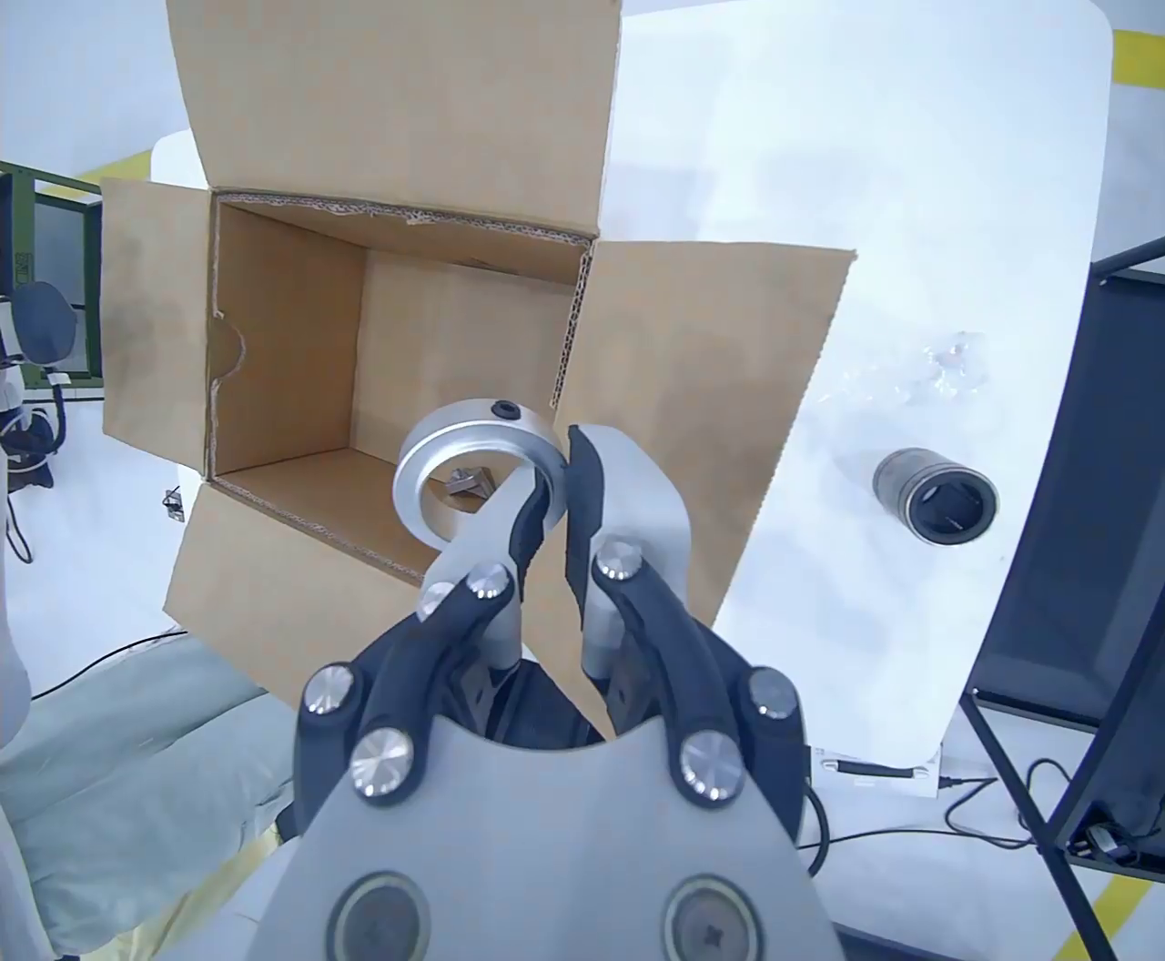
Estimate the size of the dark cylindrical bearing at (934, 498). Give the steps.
Physical size ≈ 7.6 cm
Endpoints: (875, 472), (990, 523)
Apparent size = √((990 - 875)² + (523 - 472)²) = 126 px
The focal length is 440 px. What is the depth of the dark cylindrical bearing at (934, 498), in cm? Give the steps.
Distance from the camera = focal length · physical size / apparent size = 440 · 7.6 / 126 = 26.5 cm
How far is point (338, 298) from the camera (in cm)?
43.2
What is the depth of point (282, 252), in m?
0.365
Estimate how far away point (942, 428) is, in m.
0.297
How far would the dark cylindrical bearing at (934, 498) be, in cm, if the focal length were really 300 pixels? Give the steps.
Distance from the camera = focal length · physical size / apparent size = 300 · 7.6 / 126 = 18.1 cm
